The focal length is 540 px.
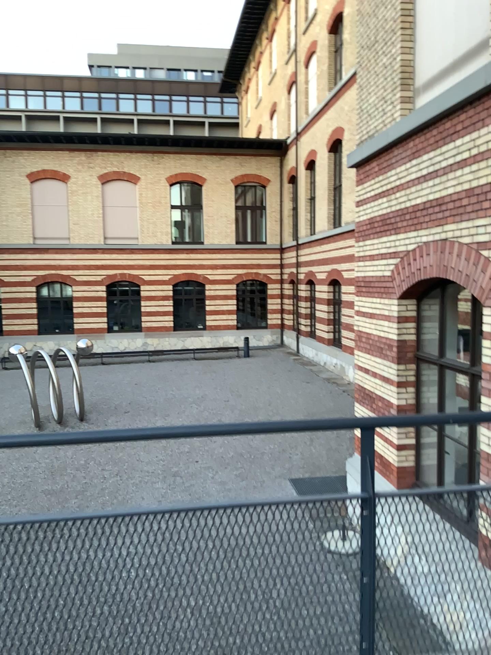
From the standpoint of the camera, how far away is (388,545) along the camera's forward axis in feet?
4.99

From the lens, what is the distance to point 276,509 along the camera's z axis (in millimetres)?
1469

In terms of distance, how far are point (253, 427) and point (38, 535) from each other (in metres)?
0.62

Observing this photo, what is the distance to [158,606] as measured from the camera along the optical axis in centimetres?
144

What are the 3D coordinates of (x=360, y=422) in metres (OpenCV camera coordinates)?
(0.31, 0.28, 1.47)

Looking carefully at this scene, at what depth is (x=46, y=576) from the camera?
139cm

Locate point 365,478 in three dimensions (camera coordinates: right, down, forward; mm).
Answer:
(334, 435, 1492)

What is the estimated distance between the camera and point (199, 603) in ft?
4.77

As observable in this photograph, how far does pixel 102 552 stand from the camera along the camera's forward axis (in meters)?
1.40

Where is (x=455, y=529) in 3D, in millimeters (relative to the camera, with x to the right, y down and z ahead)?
(600, 596, 1542)

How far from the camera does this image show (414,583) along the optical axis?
1.54 metres

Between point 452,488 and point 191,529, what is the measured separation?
74 centimetres

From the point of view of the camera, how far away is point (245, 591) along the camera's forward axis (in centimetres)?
147

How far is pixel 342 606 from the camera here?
1.52 meters
